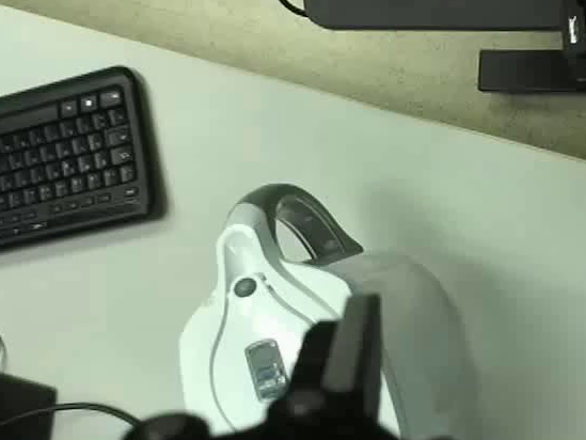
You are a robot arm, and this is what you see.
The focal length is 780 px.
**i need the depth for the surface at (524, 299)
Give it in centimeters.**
Around 72 centimeters.

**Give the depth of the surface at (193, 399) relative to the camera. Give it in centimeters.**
Around 54 centimeters.

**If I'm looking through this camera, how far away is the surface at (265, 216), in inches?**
Around 22 inches.

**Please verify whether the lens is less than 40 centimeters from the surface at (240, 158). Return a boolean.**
False

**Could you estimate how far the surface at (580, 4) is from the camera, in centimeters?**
Around 55 centimeters.

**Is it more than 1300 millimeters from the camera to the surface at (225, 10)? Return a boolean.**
True

